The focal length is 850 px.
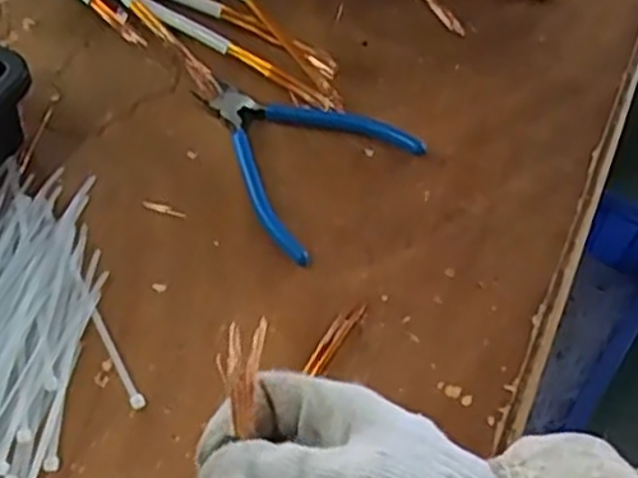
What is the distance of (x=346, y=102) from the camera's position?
0.558 m

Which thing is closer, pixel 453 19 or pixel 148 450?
pixel 148 450

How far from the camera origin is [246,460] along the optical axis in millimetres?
313

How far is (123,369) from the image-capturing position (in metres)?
0.455

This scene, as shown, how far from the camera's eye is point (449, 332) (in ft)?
1.561

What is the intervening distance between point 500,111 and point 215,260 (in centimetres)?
21.8

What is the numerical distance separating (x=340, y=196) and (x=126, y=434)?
0.625 feet

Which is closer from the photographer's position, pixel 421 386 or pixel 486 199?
pixel 421 386

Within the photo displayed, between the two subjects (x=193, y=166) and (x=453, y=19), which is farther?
(x=453, y=19)

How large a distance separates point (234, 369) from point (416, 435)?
78 mm

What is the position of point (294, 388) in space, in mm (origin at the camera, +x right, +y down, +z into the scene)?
(-10, 62, 355)

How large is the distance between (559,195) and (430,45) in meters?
0.150

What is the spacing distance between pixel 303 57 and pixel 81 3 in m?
0.160

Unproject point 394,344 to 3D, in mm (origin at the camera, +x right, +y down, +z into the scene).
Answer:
(42, 59, 470)

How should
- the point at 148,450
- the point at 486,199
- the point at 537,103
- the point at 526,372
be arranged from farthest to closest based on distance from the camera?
the point at 537,103
the point at 486,199
the point at 526,372
the point at 148,450

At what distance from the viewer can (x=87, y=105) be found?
55.9 centimetres

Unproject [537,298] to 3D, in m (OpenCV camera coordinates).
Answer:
(0.129, 0.035, 0.498)

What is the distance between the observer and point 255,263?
19.42 inches

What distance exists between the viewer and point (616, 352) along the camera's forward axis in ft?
4.011

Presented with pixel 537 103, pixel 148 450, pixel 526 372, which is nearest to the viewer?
pixel 148 450

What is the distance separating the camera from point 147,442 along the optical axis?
1.424ft

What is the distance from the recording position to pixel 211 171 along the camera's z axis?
1.738 ft

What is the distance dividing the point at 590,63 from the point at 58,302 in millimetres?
394
